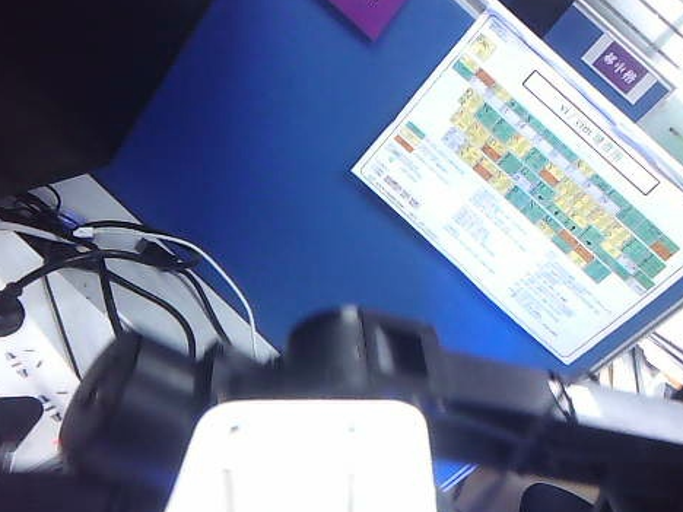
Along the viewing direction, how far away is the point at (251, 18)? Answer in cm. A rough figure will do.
68 cm
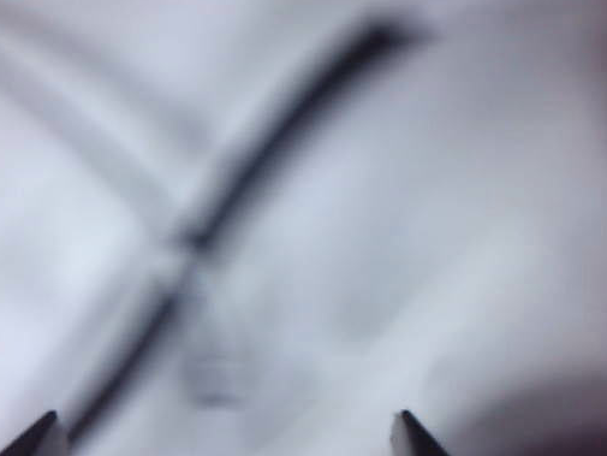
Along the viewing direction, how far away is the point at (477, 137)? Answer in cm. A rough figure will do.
11 cm
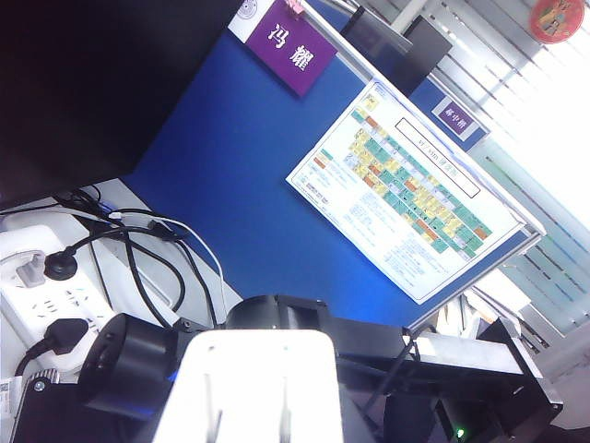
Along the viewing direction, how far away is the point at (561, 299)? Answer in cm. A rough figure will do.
176 cm
